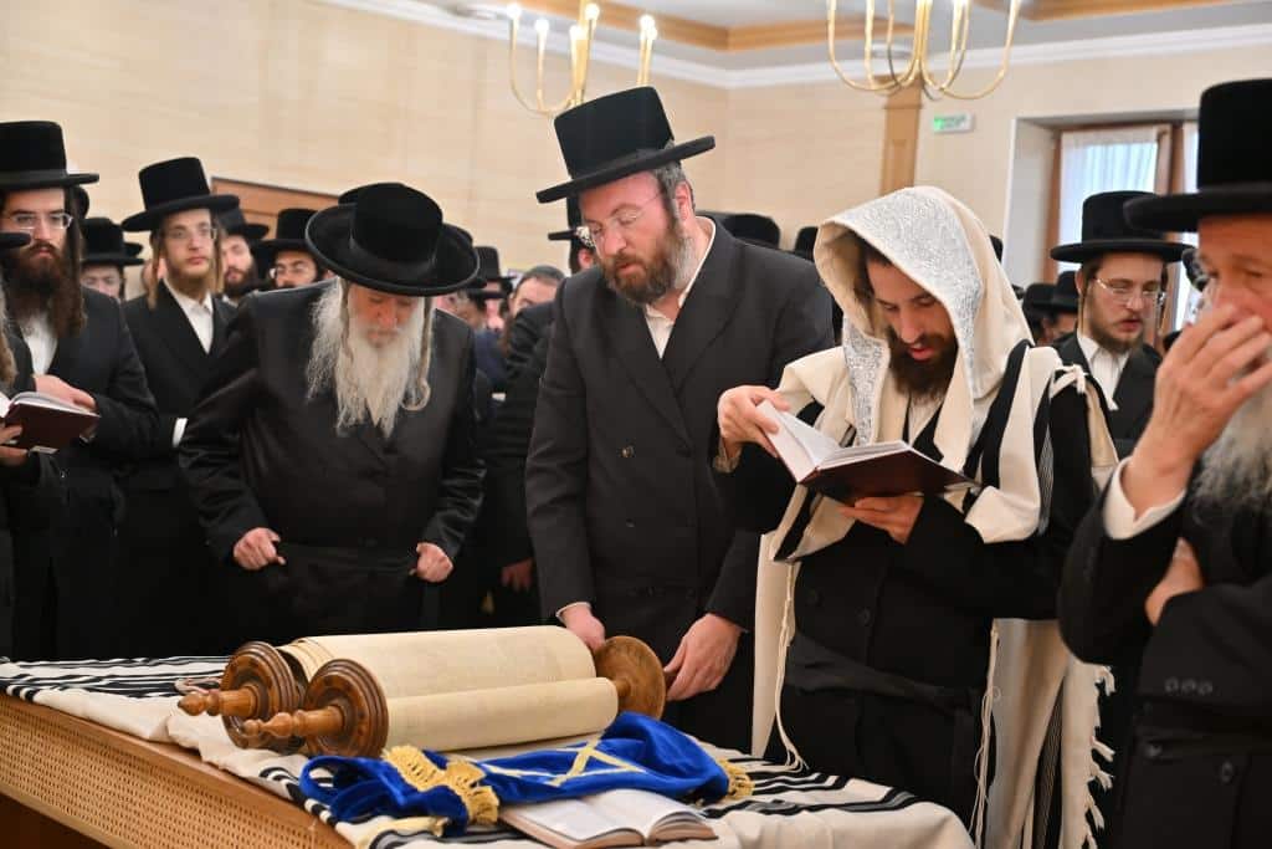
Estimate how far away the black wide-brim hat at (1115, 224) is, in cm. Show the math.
Edge pixels: (1050, 250), (1188, 246)
Actual size ≈ 30.0 cm
Size in pixels = √((1188 - 1050)² + (250 - 246)²) = 138 px
Focal length ≈ 1980 px
Distance = focal length × actual size / size in pixels = 1980 × 30.0 / 138 = 430.4 cm
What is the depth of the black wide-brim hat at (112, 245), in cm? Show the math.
Edge pixels: (82, 248), (141, 247)
Actual size ≈ 20.7 cm
Size in pixels = √((141 - 82)² + (248 - 247)²) = 59 px
Distance = focal length × actual size / size in pixels = 1980 × 20.7 / 59 = 694.7 cm
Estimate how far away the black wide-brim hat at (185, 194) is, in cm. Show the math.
Edge pixels: (121, 227), (237, 197)
Actual size ≈ 31.5 cm
Size in pixels = √((237 - 121)² + (227 - 197)²) = 120 px
Distance = focal length × actual size / size in pixels = 1980 × 31.5 / 120 = 519.8 cm
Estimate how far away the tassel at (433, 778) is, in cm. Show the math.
Edge pixels: (386, 752), (496, 822)
Actual size ≈ 16.7 cm
Size in pixels = √((496 - 386)² + (822 - 752)²) = 130 px
Distance = focal length × actual size / size in pixels = 1980 × 16.7 / 130 = 254.4 cm
